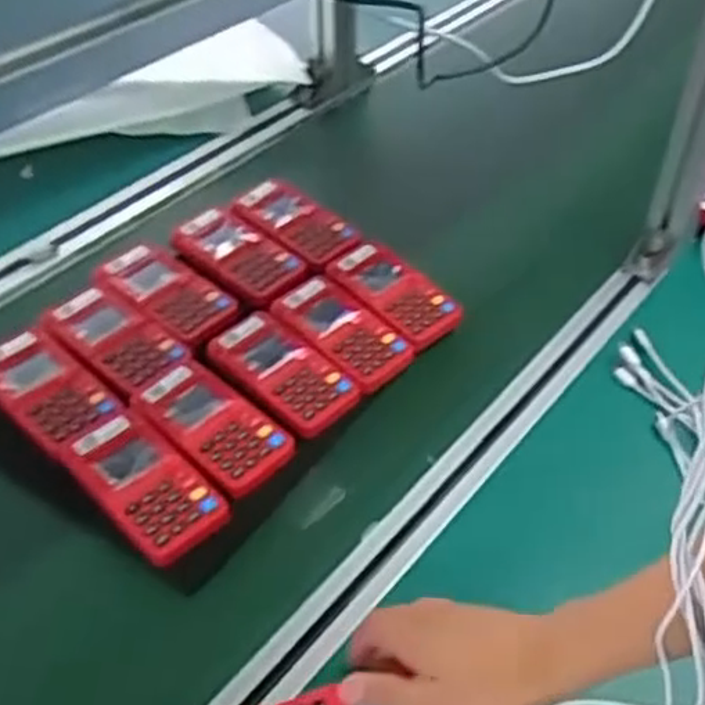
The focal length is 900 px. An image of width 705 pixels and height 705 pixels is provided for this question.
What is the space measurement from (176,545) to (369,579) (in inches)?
5.26

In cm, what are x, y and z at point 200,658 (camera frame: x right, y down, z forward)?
(-9.5, 19.8, 60.8)

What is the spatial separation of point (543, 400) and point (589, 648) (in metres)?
0.301

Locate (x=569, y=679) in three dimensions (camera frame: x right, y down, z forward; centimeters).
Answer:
(12.0, 17.9, 48.3)

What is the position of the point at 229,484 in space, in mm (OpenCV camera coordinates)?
(-86, 95, 674)

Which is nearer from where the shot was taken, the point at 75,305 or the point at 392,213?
the point at 75,305

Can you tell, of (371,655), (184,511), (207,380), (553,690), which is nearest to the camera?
(553,690)

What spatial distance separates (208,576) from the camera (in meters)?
0.649

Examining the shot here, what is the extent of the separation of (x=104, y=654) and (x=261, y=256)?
1.216 ft

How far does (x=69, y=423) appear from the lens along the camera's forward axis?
697mm

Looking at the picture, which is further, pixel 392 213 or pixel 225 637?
pixel 392 213

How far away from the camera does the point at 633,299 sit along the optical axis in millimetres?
847

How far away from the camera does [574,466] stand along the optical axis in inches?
28.44

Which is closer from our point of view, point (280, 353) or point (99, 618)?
point (99, 618)

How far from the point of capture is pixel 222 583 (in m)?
0.644

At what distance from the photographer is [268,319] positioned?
779mm

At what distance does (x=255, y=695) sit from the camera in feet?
1.927

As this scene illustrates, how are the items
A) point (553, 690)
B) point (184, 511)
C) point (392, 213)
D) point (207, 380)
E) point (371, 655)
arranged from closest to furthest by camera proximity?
point (553, 690)
point (371, 655)
point (184, 511)
point (207, 380)
point (392, 213)

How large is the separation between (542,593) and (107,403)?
0.355 metres

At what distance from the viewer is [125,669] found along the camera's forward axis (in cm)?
59.8

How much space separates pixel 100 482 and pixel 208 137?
444 millimetres

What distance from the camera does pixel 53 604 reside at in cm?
61.8

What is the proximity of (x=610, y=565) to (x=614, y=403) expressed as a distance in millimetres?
152
